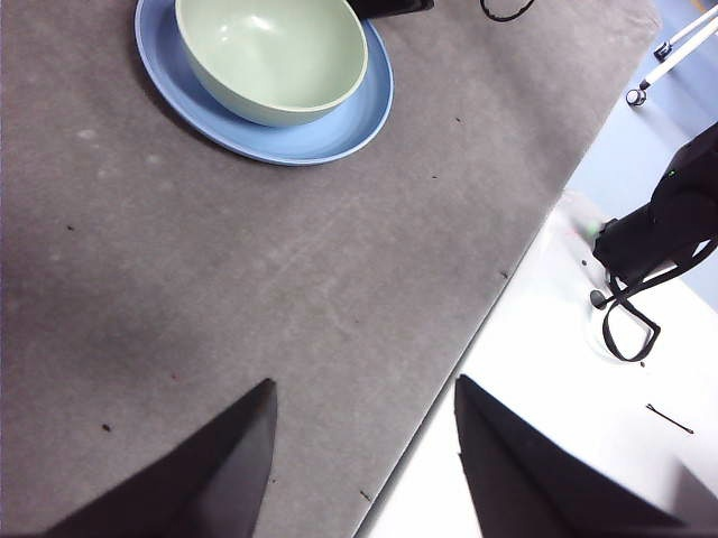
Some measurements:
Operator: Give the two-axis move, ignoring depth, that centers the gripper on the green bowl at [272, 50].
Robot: left by 8.1 cm, up by 9.3 cm
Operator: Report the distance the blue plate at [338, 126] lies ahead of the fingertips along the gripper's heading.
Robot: 33.6 cm
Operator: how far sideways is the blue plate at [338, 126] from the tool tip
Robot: left by 2.5 cm
